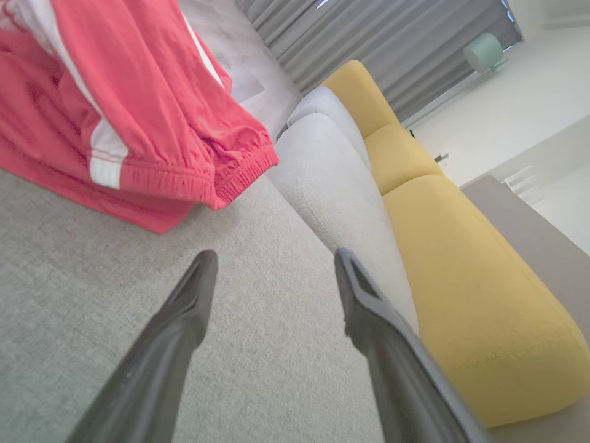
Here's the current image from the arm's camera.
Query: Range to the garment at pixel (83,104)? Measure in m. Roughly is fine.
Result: ~0.14m
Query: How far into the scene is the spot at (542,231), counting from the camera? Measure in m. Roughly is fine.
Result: ~1.31m
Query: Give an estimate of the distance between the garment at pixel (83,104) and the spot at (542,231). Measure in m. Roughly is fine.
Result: ~1.64m
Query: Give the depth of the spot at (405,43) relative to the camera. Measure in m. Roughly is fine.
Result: ~3.20m
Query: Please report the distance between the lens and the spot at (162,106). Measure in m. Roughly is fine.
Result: ~0.15m
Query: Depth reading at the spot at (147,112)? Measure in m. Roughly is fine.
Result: ~0.14m
